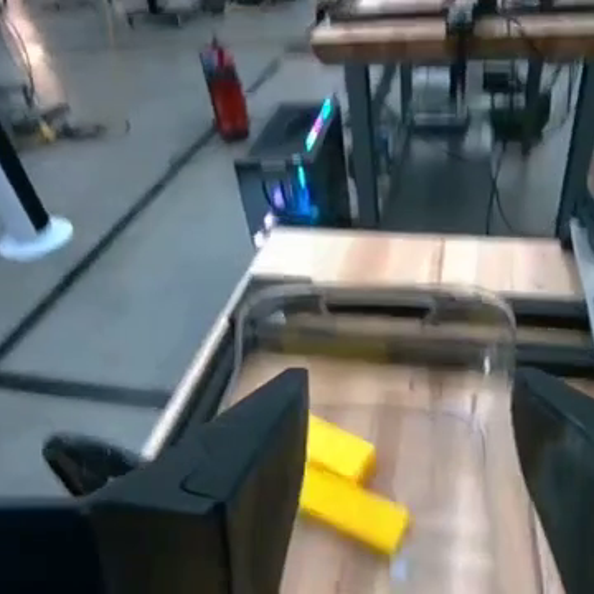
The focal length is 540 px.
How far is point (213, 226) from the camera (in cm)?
228.4
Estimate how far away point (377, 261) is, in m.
0.53
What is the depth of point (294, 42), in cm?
425.0
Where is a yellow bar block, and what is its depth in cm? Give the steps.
Location: (342, 454)
Edge pixels: (328, 470), (347, 432)
Apparent size = √((347 - 328)² + (470 - 432)²) = 42 px
Actual size ≈ 2.8 cm
Depth = focal length · actual size / apparent size = 540 · 2.8 / 42 = 36.0 cm
